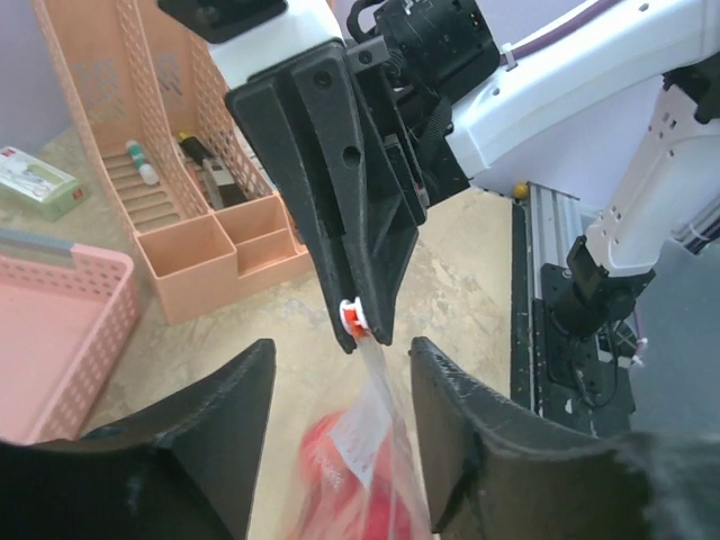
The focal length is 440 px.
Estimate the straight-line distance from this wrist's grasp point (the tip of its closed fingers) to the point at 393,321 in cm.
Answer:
5.4

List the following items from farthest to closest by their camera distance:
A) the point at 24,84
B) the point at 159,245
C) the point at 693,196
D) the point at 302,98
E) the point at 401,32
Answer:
the point at 24,84 > the point at 159,245 > the point at 693,196 > the point at 401,32 > the point at 302,98

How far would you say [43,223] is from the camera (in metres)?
0.536

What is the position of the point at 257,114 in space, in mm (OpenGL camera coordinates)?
(-46, 68, -186)

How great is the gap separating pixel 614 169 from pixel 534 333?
1.193 ft

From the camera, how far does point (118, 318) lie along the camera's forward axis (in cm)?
42.9

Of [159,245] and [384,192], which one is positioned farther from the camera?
[159,245]

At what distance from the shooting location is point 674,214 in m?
0.402

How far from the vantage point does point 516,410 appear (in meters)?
0.086

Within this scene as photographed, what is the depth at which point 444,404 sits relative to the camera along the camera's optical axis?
8.8cm

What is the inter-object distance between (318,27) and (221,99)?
43.7 cm

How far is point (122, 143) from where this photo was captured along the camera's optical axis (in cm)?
63.0

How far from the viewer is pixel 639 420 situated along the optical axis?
524 mm

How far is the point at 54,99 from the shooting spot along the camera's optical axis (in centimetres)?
61.8

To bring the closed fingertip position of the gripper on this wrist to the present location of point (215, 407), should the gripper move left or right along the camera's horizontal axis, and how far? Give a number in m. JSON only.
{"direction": "left", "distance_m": 0.022}

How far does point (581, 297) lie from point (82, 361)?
535 mm

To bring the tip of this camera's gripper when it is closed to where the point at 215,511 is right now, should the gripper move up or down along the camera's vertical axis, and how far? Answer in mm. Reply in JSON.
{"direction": "down", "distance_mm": 21}

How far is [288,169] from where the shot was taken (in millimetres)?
191

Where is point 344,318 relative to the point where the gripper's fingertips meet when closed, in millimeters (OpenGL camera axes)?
(-1, 6, -35)

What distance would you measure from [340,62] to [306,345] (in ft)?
1.235

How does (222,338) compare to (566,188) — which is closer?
(222,338)

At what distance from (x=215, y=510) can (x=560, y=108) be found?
12.13 inches

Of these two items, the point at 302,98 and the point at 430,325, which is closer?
the point at 302,98

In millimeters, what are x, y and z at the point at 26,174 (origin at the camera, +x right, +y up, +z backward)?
(-418, 122, -532)

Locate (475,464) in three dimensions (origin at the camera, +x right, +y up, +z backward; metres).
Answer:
(0.016, -0.028, -0.064)

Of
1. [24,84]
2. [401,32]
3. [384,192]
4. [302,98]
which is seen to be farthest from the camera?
[24,84]

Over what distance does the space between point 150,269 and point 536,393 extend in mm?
455
